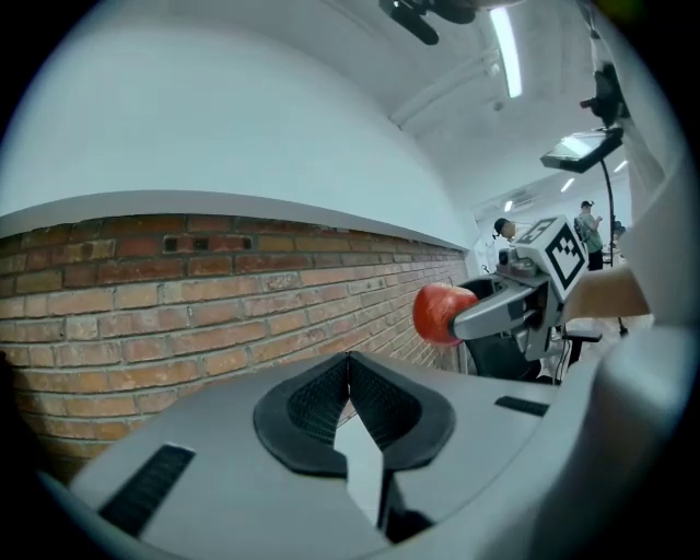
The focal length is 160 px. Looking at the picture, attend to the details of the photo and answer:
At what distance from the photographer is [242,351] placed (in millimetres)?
346

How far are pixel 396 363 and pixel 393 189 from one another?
871mm

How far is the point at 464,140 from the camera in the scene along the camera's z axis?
6.784ft

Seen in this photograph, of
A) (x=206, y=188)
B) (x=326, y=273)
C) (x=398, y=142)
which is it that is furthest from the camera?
(x=398, y=142)

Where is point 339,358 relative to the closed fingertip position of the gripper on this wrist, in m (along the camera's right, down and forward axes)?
(-0.014, -0.003, -0.012)

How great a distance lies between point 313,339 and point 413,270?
0.790 meters

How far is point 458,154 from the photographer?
2.365 meters

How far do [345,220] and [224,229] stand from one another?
1.198 ft

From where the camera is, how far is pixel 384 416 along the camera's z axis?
7.2 centimetres

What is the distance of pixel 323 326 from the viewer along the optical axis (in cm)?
51.2

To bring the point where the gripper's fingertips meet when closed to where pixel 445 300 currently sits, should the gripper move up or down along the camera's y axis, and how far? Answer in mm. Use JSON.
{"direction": "up", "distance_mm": 30}

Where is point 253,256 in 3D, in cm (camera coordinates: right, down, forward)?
(-26.2, -5.8, 41.3)

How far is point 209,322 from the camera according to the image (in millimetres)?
313

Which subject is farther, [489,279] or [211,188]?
[211,188]

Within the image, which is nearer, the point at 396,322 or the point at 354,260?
the point at 354,260

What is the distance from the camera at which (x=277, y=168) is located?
349mm

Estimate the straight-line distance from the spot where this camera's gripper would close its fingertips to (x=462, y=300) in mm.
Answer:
123

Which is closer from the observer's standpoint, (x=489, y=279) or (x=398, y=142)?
(x=489, y=279)

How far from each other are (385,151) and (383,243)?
0.614 m

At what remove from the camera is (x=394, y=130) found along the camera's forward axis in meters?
1.225

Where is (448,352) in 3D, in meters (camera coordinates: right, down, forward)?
(0.838, 0.631, 1.197)

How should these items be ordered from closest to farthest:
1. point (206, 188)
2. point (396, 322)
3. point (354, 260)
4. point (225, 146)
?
point (206, 188), point (225, 146), point (354, 260), point (396, 322)

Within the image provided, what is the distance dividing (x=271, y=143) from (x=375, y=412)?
56.0 centimetres

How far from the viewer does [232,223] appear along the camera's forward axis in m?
0.385

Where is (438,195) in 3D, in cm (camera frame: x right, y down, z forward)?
(98.6, -91.9, 159.6)

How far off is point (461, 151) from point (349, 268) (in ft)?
11.753

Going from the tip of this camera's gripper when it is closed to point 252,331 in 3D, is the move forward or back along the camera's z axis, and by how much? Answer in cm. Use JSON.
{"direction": "forward", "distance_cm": 26.4}
